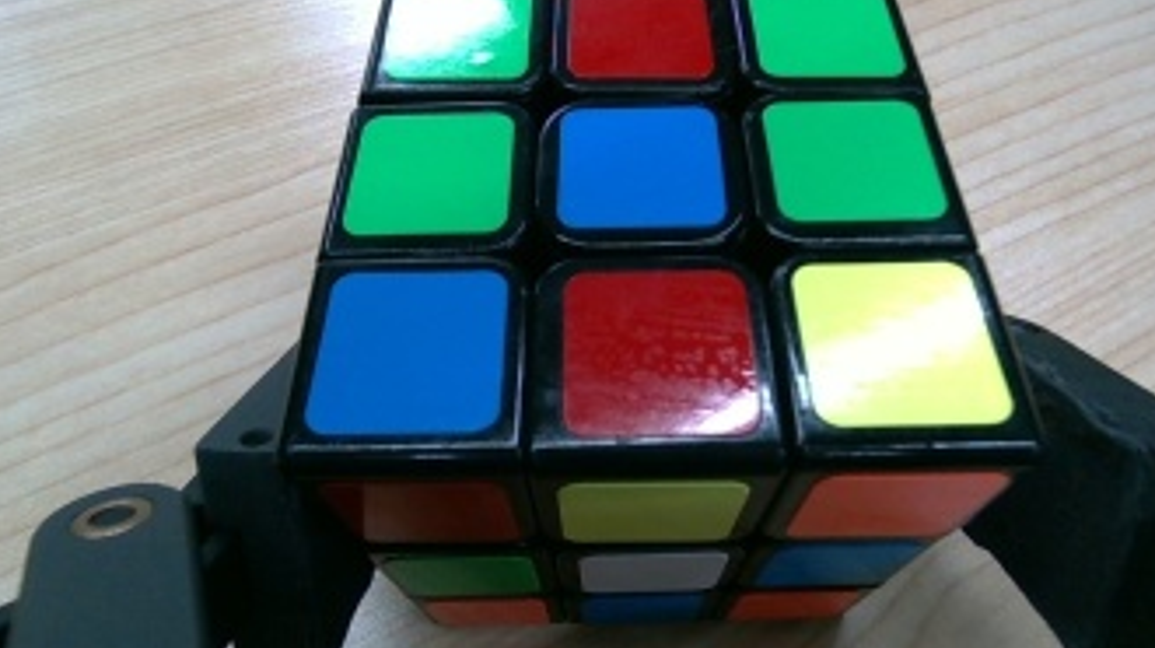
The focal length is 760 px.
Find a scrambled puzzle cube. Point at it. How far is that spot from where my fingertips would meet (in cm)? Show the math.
Where the fingertips would meet: pixel (655, 390), depth ~ 11.4 cm
Scrambled puzzle cube: pixel (659, 404), depth ~ 5.6 cm
Forward = object depth - fingertip depth = 5.6 - 11.4 = -5.8 cm
Right of the fingertips ~ -0.4 cm
Down from the fingertips ~ -0.3 cm
Distance = sqrt(forward**2 + right**2 + down**2) = sqrt((-5.8)**2 + (-0.4)**2 + (-0.3)**2) = 5.8 cm
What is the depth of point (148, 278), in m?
0.133
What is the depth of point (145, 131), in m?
0.153
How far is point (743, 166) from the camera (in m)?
0.068
